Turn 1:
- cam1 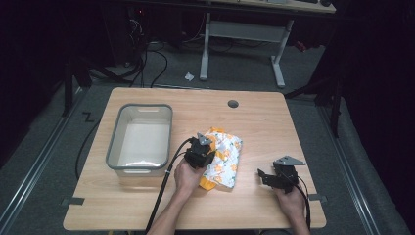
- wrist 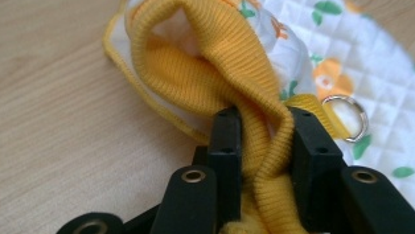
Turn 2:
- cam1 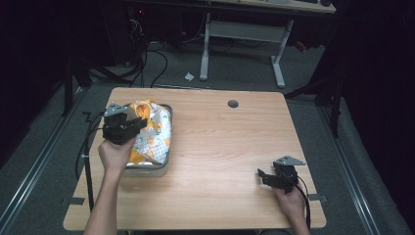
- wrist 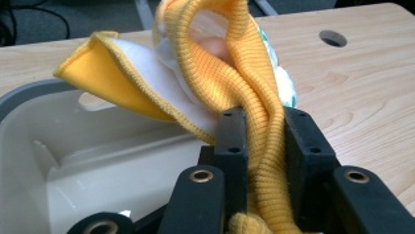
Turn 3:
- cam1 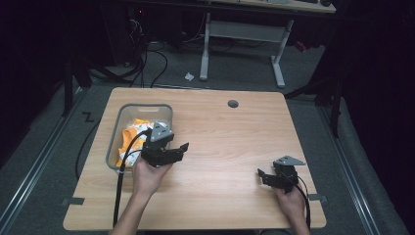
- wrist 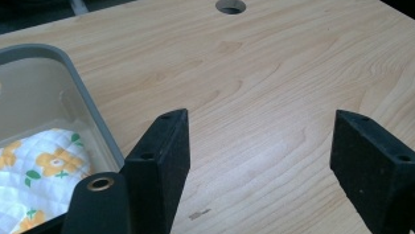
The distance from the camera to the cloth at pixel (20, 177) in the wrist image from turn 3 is 0.228 m.
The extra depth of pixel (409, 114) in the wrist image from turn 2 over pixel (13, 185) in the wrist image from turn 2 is 0.162 m.
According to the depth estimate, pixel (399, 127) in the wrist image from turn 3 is 0.305 m from the camera.
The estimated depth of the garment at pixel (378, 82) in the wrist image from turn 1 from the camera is 0.120 m.
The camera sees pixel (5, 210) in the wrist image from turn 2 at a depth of 0.184 m.
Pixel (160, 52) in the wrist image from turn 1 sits 0.095 m from the camera.
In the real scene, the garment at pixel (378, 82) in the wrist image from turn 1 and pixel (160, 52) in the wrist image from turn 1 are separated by 0.094 m, point to point.
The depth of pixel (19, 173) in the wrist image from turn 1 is 0.136 m.
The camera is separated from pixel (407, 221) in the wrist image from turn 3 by 0.069 m.
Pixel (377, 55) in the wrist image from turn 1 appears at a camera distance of 0.123 m.
